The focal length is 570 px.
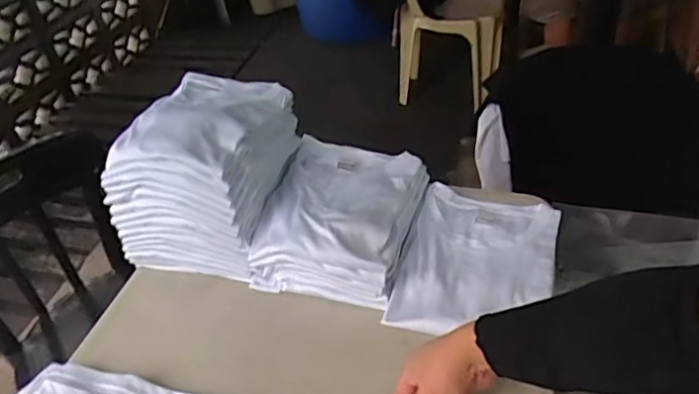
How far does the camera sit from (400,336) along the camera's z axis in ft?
2.44

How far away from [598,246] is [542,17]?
5.846 ft

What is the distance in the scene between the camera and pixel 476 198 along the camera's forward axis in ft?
3.06

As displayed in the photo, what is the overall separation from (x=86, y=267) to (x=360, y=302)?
1891 millimetres

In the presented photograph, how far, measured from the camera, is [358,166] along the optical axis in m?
0.91

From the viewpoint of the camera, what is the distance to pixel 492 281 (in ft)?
2.59

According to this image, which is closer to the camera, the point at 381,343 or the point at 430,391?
the point at 430,391

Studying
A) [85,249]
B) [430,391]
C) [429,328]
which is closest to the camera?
[430,391]

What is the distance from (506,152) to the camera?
4.142 feet

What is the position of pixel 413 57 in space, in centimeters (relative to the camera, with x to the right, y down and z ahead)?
(31.0, -67.6, 279.1)

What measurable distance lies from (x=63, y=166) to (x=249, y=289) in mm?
1194

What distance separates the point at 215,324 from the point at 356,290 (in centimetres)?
20.4

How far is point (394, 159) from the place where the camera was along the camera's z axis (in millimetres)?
925

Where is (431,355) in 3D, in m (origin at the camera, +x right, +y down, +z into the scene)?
(0.082, 0.160, 0.578)

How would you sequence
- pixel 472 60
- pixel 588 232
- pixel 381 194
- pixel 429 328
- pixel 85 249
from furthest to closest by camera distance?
pixel 472 60 > pixel 85 249 > pixel 588 232 > pixel 381 194 > pixel 429 328

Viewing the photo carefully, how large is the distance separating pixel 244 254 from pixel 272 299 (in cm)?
7.7

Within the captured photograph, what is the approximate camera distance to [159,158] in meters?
0.73

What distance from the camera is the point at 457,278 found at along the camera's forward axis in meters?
0.80

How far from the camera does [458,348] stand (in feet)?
1.83

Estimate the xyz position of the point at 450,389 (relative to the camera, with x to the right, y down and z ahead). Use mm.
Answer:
(99, 187, 558)

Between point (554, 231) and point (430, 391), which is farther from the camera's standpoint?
point (554, 231)

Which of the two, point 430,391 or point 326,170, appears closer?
point 430,391

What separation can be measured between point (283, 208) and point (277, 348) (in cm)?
20.1
